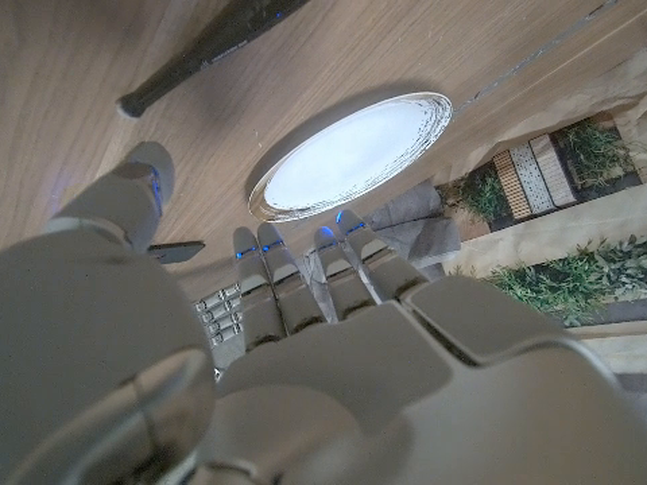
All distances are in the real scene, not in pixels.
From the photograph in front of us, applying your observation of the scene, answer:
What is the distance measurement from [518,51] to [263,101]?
0.895ft

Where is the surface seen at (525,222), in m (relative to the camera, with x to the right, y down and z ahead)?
(0.367, -0.032, 0.581)

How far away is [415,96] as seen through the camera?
0.919ft

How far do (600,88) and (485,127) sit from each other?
0.605 ft

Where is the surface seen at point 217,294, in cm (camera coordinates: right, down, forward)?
(-19.4, 8.7, 53.7)

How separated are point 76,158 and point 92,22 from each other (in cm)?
9.7

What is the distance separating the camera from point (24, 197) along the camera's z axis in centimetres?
20.1

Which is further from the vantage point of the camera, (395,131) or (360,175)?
(360,175)

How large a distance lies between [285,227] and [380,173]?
0.625 ft

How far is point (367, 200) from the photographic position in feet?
2.041

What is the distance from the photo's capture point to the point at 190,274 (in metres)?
0.587

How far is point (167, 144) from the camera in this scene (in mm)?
218

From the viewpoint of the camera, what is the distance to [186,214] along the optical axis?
0.338 m

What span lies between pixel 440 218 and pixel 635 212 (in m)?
0.285

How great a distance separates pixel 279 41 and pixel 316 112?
8.7 cm

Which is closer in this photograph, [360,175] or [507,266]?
[360,175]

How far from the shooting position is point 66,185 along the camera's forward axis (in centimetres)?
20.9

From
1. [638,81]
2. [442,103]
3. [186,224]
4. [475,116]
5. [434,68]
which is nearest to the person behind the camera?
[434,68]

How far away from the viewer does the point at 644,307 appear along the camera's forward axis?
0.496 meters

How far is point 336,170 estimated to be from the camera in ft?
1.336

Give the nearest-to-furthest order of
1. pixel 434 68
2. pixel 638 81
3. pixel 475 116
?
pixel 434 68, pixel 475 116, pixel 638 81

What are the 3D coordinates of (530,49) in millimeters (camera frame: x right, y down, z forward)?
(210, -182, 328)

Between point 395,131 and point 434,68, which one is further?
point 395,131
